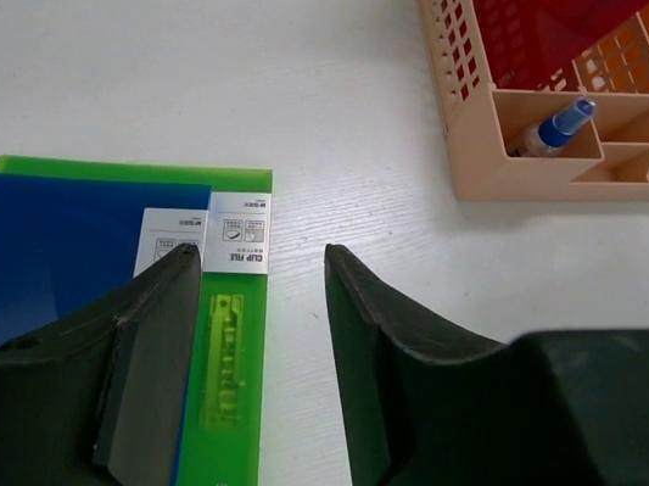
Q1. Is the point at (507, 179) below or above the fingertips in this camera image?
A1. above

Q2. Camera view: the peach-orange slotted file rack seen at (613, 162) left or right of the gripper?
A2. right

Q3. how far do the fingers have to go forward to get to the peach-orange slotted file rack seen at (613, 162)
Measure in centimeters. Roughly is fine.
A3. 21

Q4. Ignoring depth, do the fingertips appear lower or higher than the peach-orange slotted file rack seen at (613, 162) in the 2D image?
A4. lower

